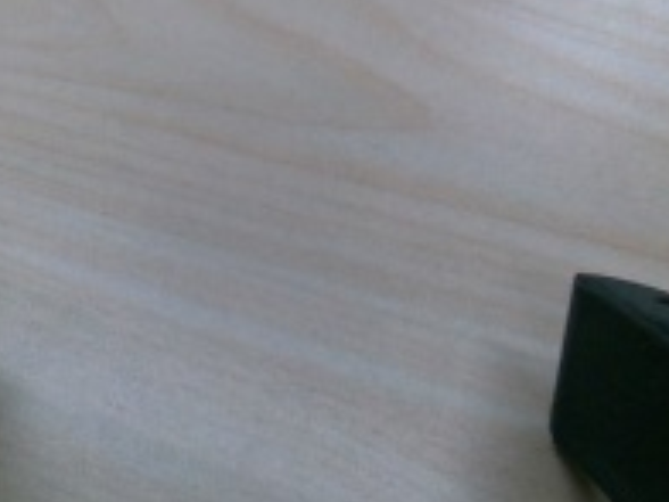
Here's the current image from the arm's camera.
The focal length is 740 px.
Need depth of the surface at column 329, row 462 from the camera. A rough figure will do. Roughly 101 mm.
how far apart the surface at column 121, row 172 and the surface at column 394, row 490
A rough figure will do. Roughly 64 mm in a straight line.
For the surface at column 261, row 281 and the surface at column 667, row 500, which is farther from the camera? The surface at column 261, row 281 is the farther one.
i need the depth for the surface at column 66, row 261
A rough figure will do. Approximately 108 mm.
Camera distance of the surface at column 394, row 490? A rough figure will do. Looks like 101 mm.
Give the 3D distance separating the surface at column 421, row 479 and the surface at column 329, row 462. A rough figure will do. Roughly 12 mm.
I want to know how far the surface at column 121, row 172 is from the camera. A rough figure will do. Approximately 118 mm.
